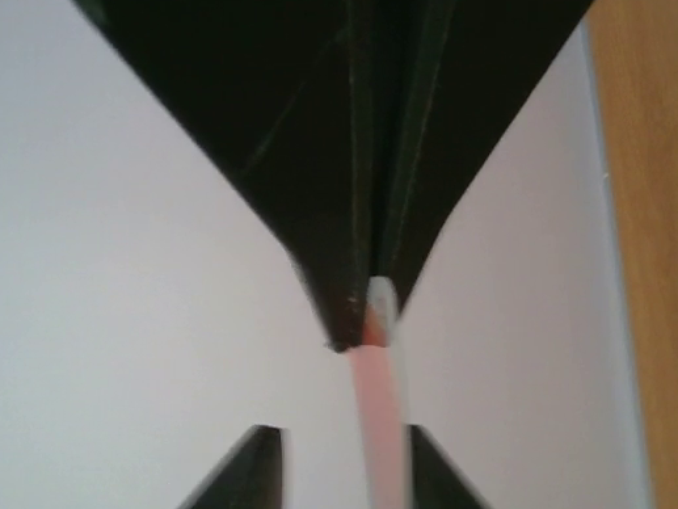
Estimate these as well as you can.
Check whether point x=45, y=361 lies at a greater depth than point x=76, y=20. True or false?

false

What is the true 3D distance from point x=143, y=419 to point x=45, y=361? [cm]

approximately 12.2 cm

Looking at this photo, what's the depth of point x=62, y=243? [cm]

approximately 56.7 cm

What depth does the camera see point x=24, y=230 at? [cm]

approximately 56.7 cm

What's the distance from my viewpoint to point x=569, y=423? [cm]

approximately 57.3 cm

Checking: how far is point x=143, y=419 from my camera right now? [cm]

approximately 52.8 cm

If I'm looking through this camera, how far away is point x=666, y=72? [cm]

approximately 53.8 cm

